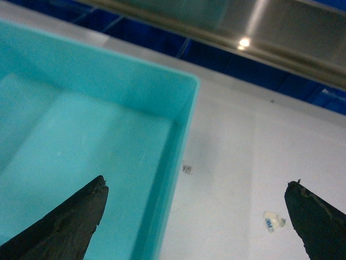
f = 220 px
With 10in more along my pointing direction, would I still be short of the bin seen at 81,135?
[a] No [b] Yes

a

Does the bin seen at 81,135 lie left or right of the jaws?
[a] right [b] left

b

